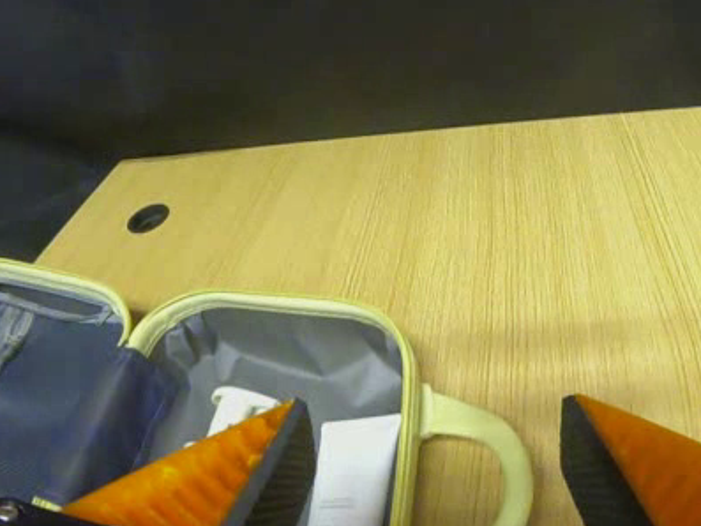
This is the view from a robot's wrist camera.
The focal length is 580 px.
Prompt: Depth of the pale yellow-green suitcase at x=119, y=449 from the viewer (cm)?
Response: 33.8

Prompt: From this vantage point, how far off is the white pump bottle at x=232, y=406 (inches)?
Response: 14.6

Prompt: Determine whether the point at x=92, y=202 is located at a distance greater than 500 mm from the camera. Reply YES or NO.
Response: YES

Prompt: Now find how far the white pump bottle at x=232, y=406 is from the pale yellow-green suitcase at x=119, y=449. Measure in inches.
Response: 3.4

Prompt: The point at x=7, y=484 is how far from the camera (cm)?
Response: 33.8

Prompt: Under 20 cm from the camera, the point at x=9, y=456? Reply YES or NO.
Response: NO

